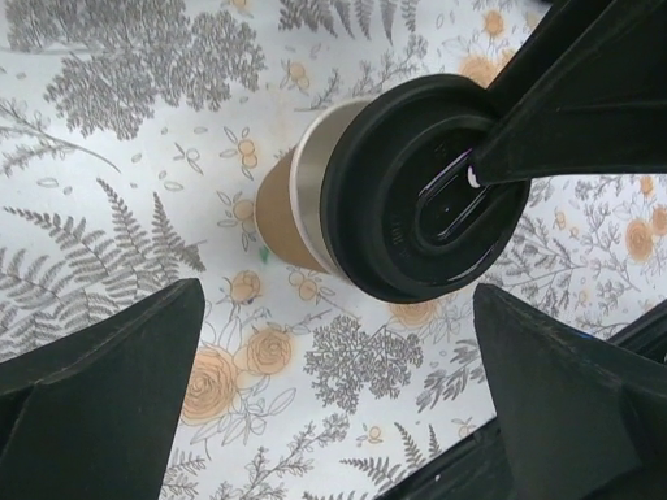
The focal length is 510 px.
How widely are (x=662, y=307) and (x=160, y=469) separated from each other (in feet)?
1.632

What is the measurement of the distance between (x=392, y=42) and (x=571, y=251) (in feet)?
0.741

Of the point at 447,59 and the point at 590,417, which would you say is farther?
the point at 447,59

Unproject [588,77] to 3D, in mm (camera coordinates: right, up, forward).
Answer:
(79, 54, 155)

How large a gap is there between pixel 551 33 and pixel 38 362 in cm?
18.3

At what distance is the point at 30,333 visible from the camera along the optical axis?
243mm

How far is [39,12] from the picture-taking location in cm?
25.1

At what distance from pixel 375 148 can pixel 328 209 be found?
2.6 centimetres

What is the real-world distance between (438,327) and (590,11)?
0.749ft

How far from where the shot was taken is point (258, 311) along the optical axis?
11.61 inches

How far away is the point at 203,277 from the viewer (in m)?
0.282

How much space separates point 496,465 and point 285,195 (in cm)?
27.3

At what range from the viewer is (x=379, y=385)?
329 millimetres

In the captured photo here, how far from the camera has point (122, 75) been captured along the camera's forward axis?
0.877 ft

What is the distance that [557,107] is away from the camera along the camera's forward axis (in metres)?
0.162

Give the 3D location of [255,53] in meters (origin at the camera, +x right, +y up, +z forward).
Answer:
(-0.047, 0.118, 0.302)

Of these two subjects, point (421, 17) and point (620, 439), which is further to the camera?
point (421, 17)

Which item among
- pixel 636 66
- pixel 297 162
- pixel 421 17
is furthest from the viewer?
pixel 421 17

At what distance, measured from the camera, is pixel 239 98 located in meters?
0.296

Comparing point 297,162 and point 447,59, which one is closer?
point 297,162

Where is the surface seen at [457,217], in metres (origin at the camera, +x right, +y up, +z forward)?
(0.046, 0.012, 0.187)

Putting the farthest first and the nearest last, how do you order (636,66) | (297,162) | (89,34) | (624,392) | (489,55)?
(489,55) → (89,34) → (297,162) → (636,66) → (624,392)

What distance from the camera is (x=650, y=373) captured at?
8.1 centimetres
